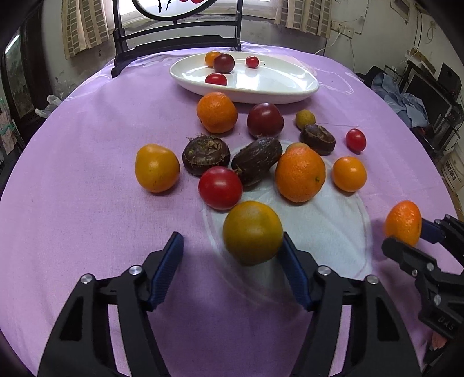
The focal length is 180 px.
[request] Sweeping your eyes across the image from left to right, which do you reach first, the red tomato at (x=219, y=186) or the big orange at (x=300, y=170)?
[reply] the red tomato
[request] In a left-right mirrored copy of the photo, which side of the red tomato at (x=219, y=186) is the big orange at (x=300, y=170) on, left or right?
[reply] left
